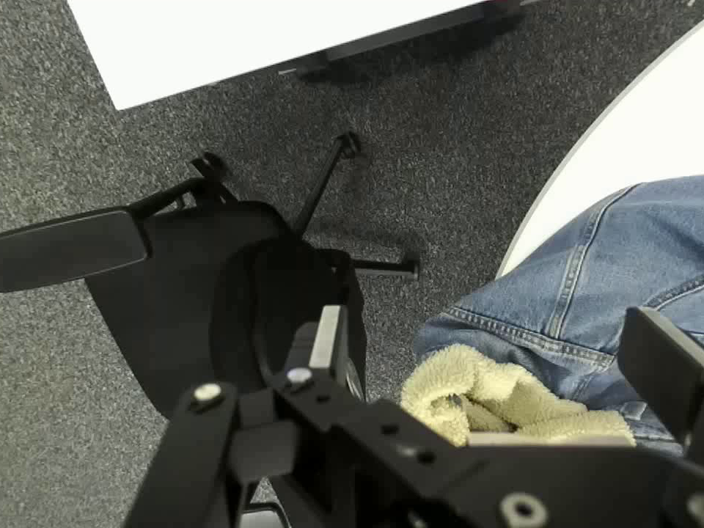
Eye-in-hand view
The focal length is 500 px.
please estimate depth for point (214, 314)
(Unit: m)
approx. 0.49 m
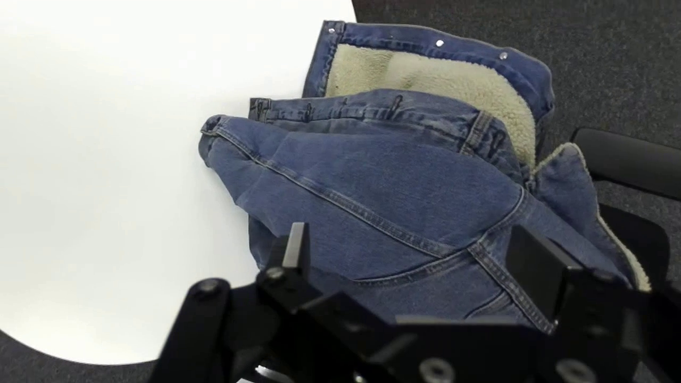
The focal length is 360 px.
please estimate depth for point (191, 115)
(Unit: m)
approx. 0.76 m
